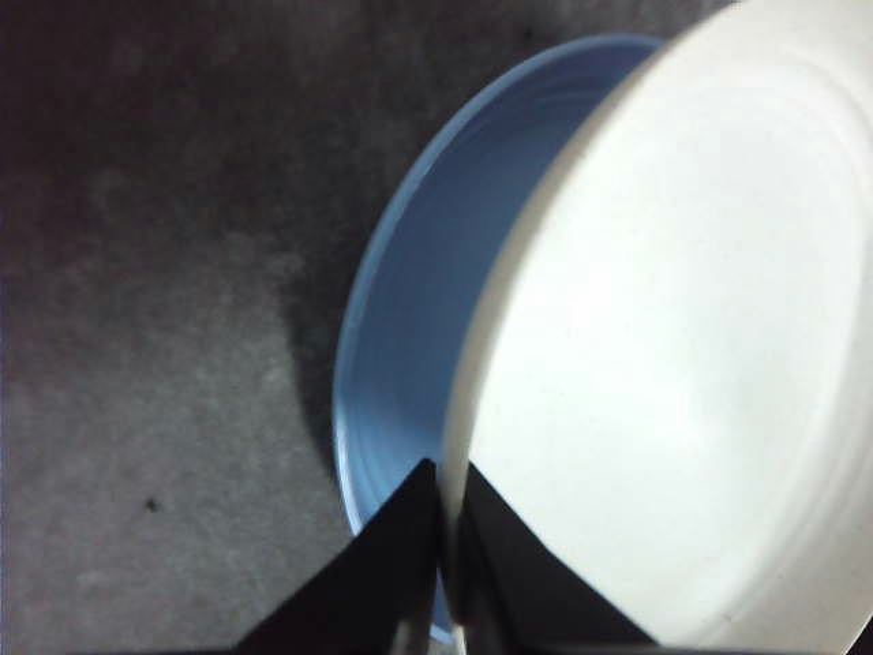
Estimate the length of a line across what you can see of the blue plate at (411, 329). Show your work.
Real size ≈ 13.1 cm
Opposite edges: (337, 473), (567, 42)
Apparent size = √((567 - 337)² + (473 - 42)²) = 489 px
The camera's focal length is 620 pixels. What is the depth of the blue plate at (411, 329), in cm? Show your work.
Distance from the camera = focal length × real size / apparent size = 620 × 13.1 / 489 = 16.6 cm
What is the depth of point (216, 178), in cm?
15.0
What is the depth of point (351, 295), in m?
0.16
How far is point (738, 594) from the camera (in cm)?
21.1
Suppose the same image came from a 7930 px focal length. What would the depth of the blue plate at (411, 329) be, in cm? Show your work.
Distance from the camera = focal length × real size / apparent size = 7930 × 13.1 / 489 = 212.4 cm
